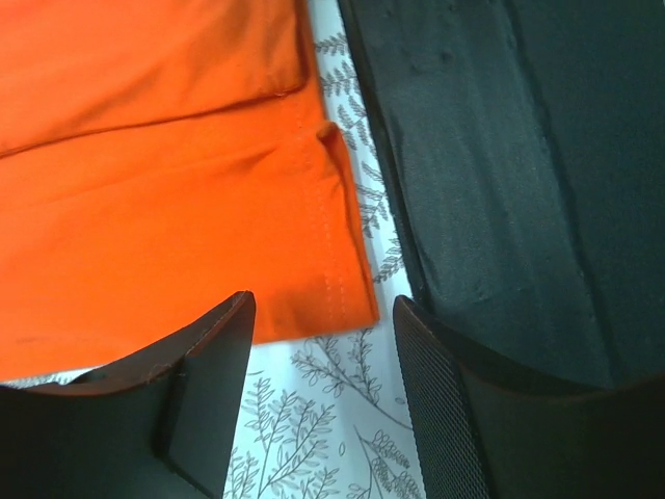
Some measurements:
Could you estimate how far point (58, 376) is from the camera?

Point (58, 376) sits about 199 mm away.

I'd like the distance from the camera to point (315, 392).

Approximately 181 mm.

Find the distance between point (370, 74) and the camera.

The depth is 181 mm.

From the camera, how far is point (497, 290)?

Looks like 169 mm.

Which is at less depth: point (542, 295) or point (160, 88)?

Going with point (542, 295).

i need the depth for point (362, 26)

The camera is 182 mm from point (362, 26).

